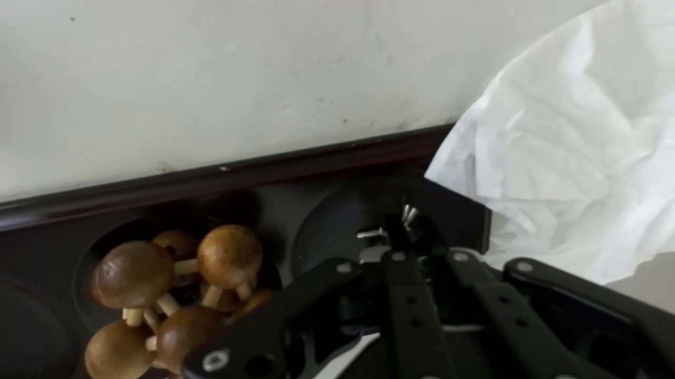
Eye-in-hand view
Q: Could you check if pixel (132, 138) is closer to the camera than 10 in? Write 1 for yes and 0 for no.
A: 1
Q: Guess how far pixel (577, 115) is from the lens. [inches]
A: 6.3 in.
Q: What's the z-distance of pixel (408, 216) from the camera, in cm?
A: 17.7 cm.
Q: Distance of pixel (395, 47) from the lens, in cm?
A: 14.9 cm.
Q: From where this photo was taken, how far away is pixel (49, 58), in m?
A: 0.133 m.
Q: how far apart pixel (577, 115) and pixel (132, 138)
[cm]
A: 18.0 cm.
